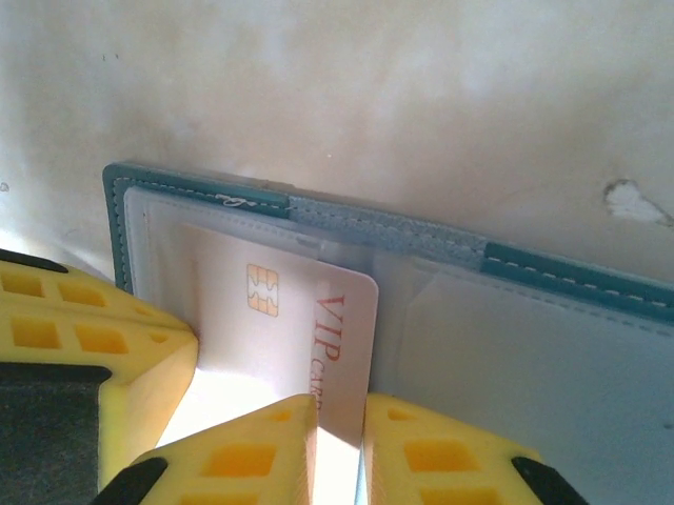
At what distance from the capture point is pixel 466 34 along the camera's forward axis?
2.69 inches

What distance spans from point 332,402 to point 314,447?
0.012 metres

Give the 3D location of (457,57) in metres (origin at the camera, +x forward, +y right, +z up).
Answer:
(0.070, 0.020, 0.034)

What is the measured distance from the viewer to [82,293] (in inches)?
3.92

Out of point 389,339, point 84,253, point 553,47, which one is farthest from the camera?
point 84,253

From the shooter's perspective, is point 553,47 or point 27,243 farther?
point 27,243

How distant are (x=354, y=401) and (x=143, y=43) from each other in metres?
0.098

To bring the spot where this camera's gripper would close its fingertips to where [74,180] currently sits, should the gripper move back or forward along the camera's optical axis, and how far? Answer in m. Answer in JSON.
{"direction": "forward", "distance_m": 0.031}

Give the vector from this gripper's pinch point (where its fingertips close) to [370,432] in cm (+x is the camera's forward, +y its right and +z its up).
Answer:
(-1.7, 0.5, 0.3)

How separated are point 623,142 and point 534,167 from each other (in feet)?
0.043

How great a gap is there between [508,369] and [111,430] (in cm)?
7.7

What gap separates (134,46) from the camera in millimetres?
98

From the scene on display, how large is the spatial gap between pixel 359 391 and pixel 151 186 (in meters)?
0.074

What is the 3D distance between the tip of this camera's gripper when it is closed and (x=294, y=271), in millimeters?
34

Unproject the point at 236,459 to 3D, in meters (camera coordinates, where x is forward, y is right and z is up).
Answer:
(0.071, -0.017, -0.035)

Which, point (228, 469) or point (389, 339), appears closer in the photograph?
point (228, 469)

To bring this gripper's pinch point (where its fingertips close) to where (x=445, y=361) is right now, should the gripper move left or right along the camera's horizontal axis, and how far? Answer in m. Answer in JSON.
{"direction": "right", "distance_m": 0.023}

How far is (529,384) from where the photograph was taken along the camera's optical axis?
82 mm

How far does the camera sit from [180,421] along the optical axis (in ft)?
0.426

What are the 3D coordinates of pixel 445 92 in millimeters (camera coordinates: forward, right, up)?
(73, 19, 29)

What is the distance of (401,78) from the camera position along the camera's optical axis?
0.075m

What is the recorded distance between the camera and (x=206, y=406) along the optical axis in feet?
0.398

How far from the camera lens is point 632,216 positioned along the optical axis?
0.219 ft

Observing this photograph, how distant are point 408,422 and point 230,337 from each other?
53 millimetres

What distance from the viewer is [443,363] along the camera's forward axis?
88mm

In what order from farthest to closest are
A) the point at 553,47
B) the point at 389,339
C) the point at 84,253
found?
1. the point at 84,253
2. the point at 389,339
3. the point at 553,47
